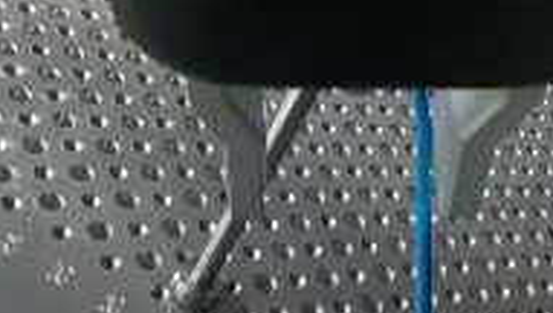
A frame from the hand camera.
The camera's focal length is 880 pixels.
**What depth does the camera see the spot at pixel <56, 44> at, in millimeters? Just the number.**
376

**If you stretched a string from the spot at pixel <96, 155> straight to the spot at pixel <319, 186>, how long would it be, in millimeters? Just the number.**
97

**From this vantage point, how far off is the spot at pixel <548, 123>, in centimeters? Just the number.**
50.3

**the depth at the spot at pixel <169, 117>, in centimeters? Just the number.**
37.1

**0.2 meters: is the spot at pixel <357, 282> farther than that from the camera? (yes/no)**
Yes.

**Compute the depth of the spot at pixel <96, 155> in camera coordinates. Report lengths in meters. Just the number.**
0.337

